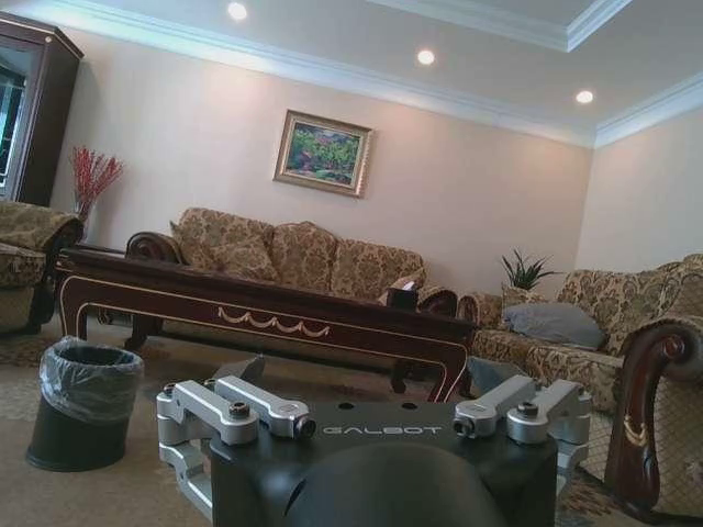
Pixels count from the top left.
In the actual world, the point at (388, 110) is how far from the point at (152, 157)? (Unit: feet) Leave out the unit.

7.0

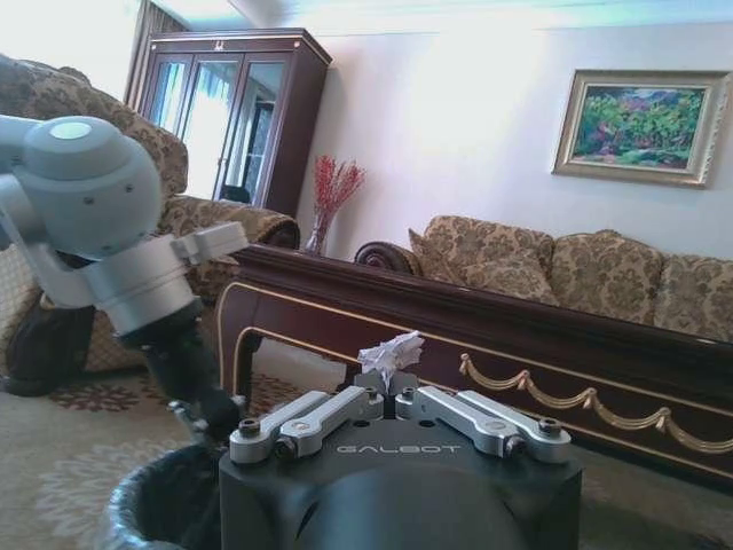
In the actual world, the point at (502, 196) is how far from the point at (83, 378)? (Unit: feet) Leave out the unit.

8.2

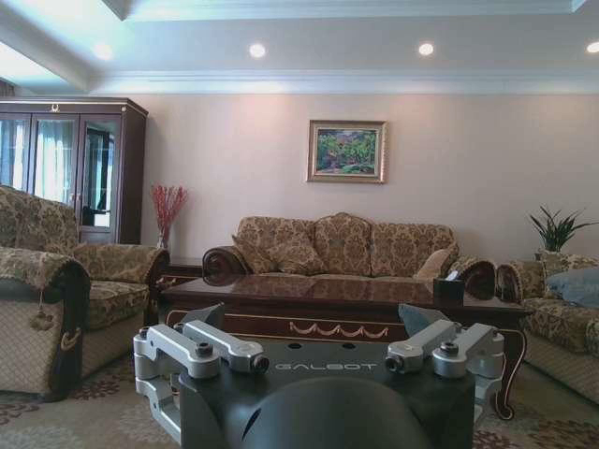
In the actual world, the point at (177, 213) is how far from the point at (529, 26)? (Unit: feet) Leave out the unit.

11.9

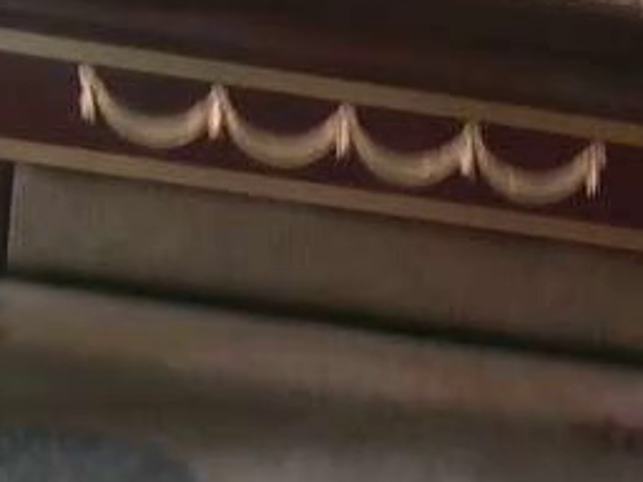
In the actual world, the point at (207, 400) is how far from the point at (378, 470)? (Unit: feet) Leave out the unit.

1.1

